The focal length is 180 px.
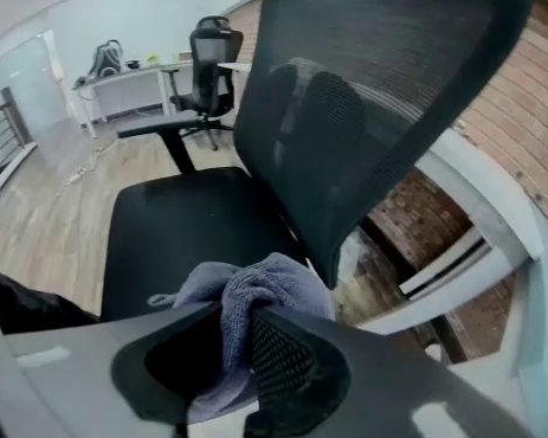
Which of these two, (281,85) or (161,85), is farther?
(161,85)

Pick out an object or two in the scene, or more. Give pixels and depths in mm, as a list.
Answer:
- cloth (251, 287): 101 mm

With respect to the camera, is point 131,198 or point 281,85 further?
point 131,198

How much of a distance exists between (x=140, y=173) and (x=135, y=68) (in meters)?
1.750

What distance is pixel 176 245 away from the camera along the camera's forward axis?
1.172 feet

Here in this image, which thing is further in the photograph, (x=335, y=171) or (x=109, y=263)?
(x=109, y=263)

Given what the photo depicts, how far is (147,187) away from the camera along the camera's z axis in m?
0.455

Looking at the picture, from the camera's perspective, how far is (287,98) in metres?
0.290

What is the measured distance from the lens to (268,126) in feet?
1.143

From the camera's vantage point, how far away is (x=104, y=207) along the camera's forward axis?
0.910 m

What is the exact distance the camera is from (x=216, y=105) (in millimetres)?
1265

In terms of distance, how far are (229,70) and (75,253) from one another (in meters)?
1.760

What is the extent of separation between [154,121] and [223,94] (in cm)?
116.2

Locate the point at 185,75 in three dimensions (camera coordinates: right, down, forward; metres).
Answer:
(-1.266, -2.259, 2.082)

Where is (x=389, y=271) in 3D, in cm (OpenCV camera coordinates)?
(65.9, 29.0, 93.9)

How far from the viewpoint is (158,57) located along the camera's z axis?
1.688 m

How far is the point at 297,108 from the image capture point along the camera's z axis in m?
0.275

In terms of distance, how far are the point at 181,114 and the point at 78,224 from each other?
1162 mm
